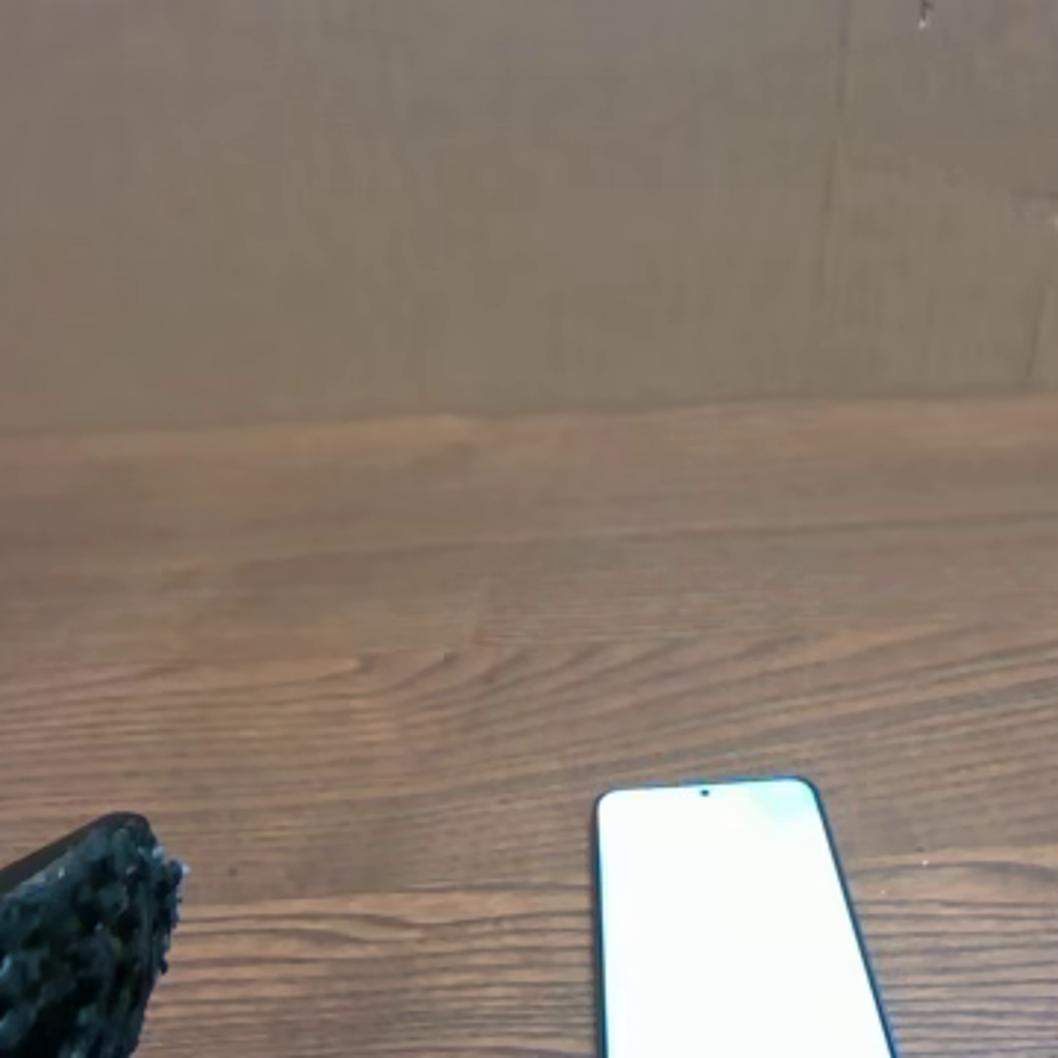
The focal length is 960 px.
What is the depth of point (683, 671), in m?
0.392
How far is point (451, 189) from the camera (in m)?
0.563
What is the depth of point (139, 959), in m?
0.092
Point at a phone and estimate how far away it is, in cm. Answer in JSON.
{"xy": [733, 953], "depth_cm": 27.0}
